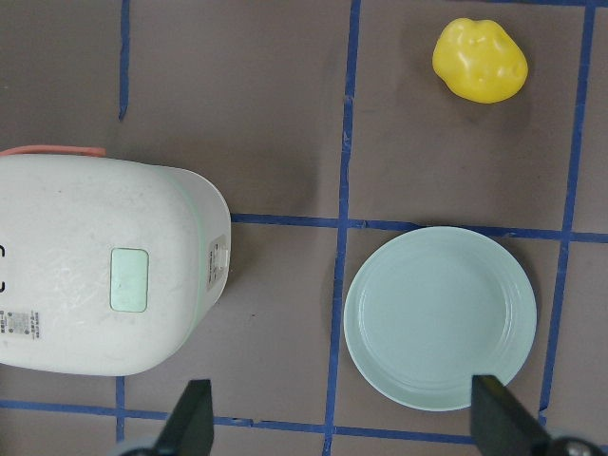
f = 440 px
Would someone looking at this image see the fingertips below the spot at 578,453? No.
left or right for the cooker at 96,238 The cooker at 96,238? left.
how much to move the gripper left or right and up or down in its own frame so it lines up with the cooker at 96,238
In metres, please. It's 0.159 m to the left and 0.033 m up in the gripper's frame.
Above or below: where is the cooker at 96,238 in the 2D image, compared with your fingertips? In the 2D image, the cooker at 96,238 is above the fingertips.
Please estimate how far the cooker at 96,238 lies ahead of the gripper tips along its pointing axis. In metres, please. Looks like 0.153 m.
